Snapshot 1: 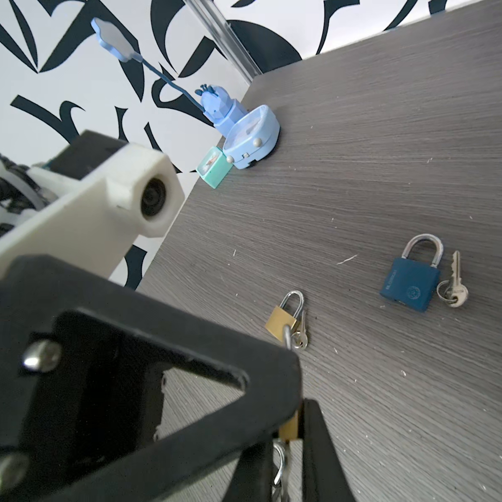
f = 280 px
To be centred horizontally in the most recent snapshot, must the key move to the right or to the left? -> left
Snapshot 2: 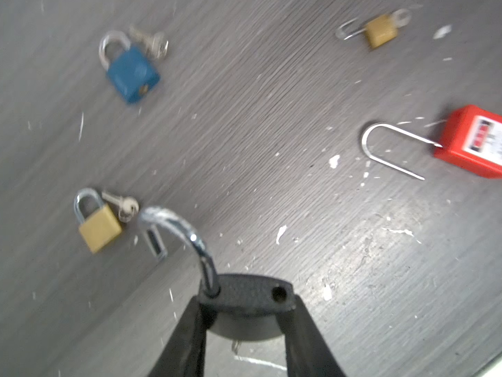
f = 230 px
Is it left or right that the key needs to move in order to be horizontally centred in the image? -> right
